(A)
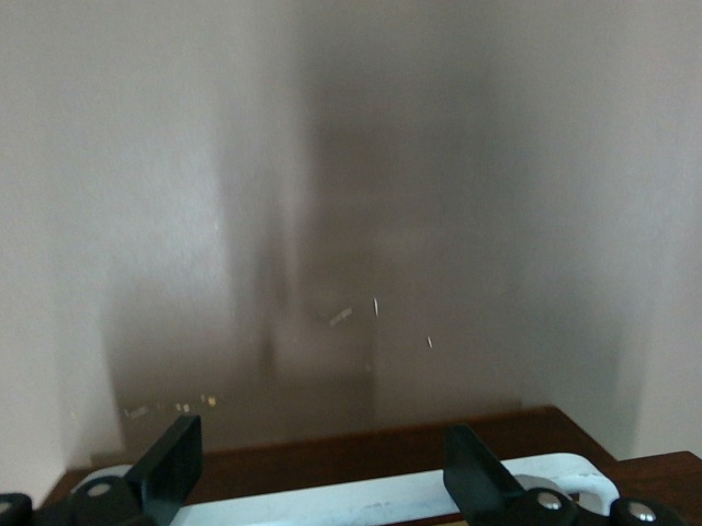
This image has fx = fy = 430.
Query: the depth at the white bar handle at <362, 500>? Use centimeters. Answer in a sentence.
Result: The distance between the camera and the white bar handle at <362, 500> comes out to 14.0 centimeters.
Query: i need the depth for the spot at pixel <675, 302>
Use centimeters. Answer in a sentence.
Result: From where the picture was taken, the spot at pixel <675, 302> is about 31.8 centimeters away.
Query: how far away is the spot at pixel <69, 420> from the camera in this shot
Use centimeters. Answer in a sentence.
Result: In camera coordinates, the spot at pixel <69, 420> has a depth of 26.2 centimeters.
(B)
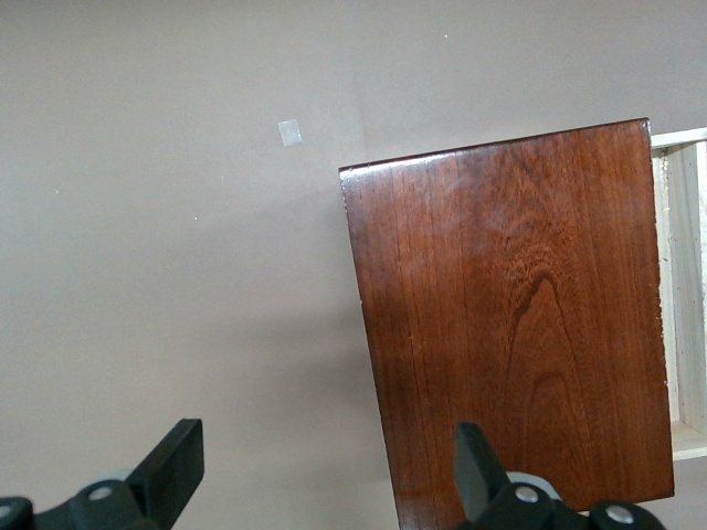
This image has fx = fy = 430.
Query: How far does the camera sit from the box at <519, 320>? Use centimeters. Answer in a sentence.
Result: Measured from the camera, the box at <519, 320> is 36.4 centimeters away.
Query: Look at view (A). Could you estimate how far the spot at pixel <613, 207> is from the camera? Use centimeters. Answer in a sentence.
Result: The spot at pixel <613, 207> appears at a camera distance of 29.0 centimeters.
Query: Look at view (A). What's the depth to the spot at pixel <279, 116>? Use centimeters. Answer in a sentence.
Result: Seen from the camera, the spot at pixel <279, 116> lies at a depth of 23.9 centimeters.
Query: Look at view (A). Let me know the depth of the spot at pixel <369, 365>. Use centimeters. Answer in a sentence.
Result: In camera coordinates, the spot at pixel <369, 365> has a depth of 28.8 centimeters.
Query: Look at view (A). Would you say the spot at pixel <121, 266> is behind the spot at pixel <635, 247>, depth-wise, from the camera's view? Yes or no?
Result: No
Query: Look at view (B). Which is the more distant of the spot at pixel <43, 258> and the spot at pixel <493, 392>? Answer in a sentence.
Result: Of the spot at pixel <43, 258> and the spot at pixel <493, 392>, the one sitting further away is the spot at pixel <43, 258>.
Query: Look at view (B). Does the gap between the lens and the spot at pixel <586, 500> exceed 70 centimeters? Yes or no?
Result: No
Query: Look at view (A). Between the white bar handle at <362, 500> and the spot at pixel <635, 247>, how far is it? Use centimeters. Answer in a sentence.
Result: distance from the spot at pixel <635, 247> to the white bar handle at <362, 500> is roughly 27.1 centimeters
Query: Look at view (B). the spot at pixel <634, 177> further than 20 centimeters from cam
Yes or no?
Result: Yes
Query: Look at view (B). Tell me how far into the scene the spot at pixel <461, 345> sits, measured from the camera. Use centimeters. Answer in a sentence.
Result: The distance from the camera to the spot at pixel <461, 345> is 36.6 centimeters.
